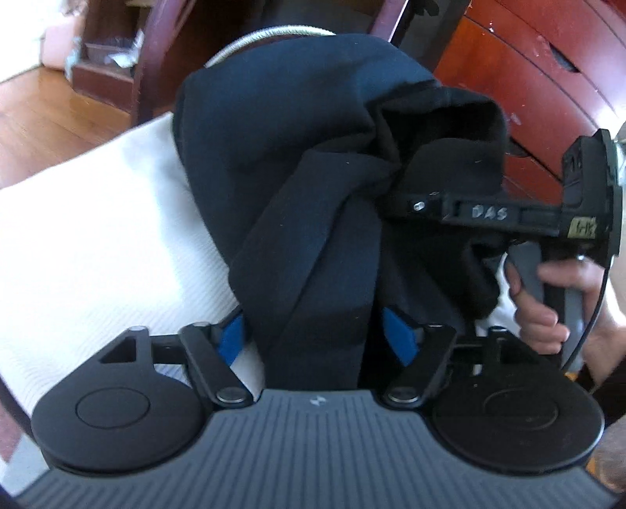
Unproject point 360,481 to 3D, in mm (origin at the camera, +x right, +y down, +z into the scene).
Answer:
(8, 42, 44)

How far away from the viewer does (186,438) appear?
0.050 metres

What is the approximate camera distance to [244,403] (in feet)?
0.203

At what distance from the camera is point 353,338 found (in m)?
0.128

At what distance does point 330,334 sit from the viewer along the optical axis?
0.420ft

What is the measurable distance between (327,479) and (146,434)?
0.131 ft

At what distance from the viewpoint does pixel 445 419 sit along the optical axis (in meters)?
0.055

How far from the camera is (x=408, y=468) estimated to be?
0.046 m

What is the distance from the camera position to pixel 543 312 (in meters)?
0.149

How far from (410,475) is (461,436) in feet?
0.049

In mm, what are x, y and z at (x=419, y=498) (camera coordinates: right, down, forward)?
(19, 45, 39)

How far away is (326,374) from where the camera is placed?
0.424 ft

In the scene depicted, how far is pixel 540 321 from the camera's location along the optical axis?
15.0 centimetres

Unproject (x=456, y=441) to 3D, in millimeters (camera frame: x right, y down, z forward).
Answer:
(30, 39, 49)
